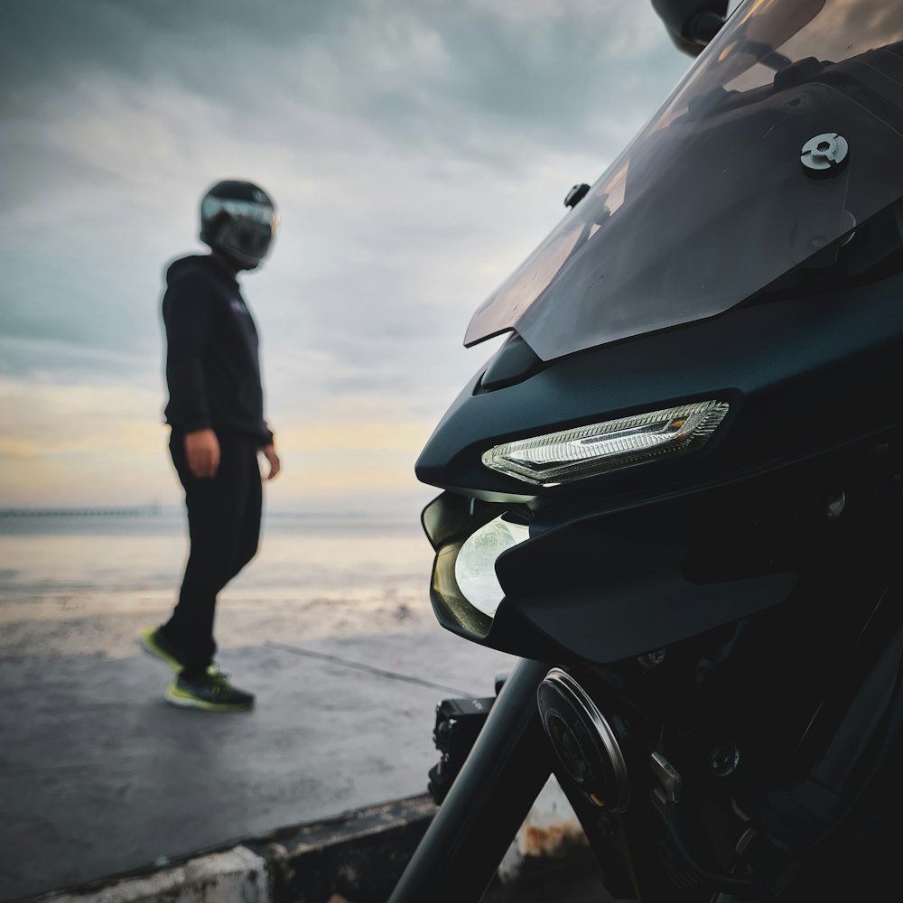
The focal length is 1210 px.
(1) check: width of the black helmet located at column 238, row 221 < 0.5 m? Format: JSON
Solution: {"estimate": true}
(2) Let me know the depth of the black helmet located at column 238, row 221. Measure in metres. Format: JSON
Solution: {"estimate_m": 4.13}
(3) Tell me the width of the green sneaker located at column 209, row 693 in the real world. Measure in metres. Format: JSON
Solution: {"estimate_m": 0.13}
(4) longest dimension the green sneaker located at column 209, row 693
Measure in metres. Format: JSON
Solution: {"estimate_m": 0.27}
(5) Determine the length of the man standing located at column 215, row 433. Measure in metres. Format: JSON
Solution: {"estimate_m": 1.74}
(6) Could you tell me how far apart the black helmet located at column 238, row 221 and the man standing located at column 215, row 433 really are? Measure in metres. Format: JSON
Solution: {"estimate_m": 0.75}
